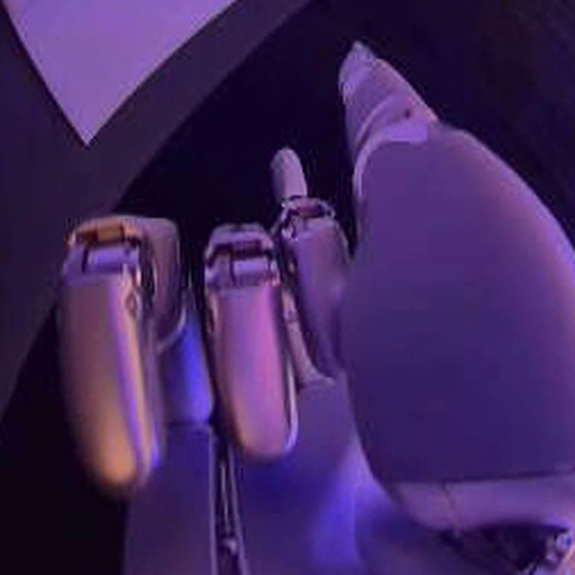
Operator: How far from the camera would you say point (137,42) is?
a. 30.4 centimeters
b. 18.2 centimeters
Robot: b
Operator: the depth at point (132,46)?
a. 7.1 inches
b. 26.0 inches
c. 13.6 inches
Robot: a
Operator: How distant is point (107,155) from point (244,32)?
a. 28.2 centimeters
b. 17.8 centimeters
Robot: b
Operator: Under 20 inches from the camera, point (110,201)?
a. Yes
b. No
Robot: a
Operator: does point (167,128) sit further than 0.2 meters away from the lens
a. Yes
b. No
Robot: a
